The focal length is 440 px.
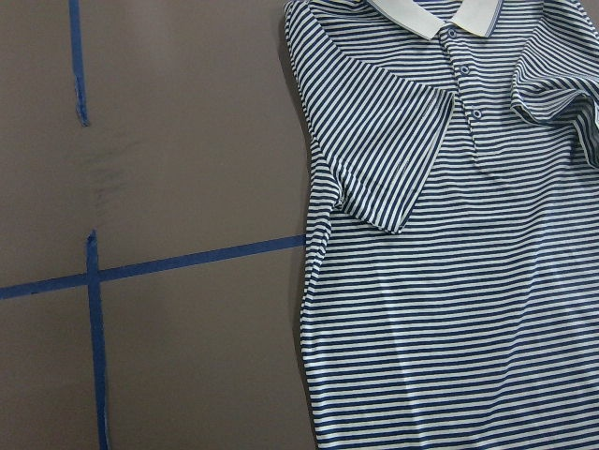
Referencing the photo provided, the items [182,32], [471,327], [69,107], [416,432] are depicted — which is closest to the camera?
[416,432]

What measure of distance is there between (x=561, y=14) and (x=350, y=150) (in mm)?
301

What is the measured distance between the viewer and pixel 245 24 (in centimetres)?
45.8

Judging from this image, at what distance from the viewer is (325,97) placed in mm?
432

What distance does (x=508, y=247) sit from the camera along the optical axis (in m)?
0.405

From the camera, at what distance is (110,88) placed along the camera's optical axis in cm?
42.1

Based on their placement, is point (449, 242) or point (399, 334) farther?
point (449, 242)

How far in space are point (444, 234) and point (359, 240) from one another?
79 millimetres

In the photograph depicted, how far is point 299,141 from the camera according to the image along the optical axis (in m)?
0.426

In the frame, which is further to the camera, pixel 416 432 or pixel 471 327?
pixel 471 327

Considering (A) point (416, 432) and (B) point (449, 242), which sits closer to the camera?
(A) point (416, 432)

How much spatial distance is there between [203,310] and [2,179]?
0.709 feet

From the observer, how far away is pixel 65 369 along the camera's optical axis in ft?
1.133

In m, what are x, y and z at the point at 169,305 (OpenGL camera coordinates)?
(-0.110, -0.065, -0.367)

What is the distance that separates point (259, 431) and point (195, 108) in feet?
0.972

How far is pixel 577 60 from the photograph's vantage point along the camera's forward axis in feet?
1.556

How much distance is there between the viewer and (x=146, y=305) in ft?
1.198

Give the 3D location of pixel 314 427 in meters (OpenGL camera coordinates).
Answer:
(0.011, -0.161, -0.350)

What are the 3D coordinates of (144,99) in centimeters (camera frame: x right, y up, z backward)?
(-15.0, 12.3, -42.1)

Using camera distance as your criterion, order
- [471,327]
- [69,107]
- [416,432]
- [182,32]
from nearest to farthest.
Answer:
[416,432]
[471,327]
[69,107]
[182,32]

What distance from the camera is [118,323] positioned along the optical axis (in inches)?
14.13

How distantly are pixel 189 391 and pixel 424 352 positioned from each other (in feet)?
0.648

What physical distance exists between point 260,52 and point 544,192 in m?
0.314
